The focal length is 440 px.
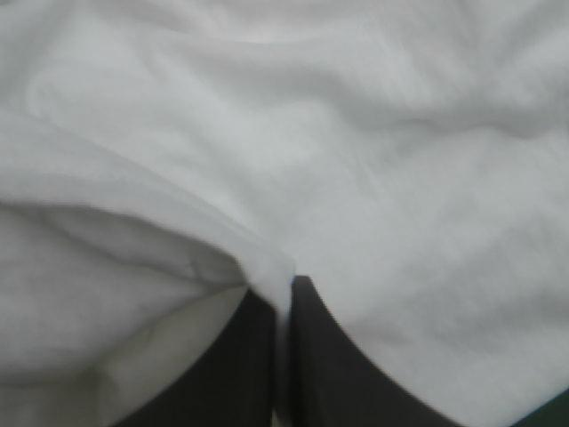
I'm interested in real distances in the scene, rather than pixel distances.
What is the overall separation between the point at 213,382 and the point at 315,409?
0.057ft

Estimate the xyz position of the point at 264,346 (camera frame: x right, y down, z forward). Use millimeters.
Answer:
(-3, 29, 82)

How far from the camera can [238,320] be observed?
0.091 m

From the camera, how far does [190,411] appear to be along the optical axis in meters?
0.061

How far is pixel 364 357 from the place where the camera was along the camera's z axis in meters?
0.079

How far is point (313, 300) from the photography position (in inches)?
3.98

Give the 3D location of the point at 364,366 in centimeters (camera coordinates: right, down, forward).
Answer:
(1.4, 3.0, 7.5)

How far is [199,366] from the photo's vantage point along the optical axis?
0.075 m

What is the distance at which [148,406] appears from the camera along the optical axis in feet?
0.206

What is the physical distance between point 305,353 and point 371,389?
0.050 ft

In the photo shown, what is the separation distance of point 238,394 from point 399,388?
2.5cm

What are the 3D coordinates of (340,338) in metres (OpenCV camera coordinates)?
(0.011, 0.028, 0.085)

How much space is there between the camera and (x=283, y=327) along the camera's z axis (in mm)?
108

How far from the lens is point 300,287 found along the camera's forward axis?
0.107 metres

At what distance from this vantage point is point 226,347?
0.267 ft
